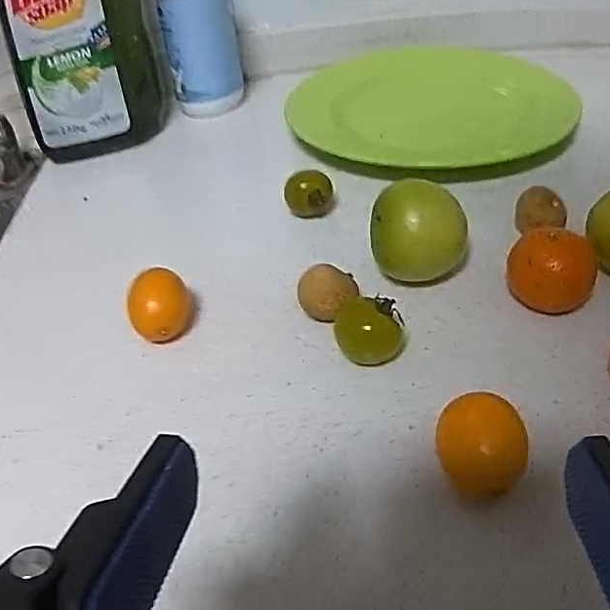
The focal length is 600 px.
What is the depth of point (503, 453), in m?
0.193
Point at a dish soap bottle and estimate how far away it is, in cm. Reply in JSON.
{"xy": [76, 15], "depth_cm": 36.5}
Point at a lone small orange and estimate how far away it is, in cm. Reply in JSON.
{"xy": [159, 305], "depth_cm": 26.3}
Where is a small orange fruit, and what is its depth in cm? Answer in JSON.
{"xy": [481, 441], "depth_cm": 19.4}
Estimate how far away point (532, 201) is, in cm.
31.1
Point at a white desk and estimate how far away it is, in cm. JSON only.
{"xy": [291, 600], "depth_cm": 18.0}
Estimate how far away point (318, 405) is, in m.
0.244
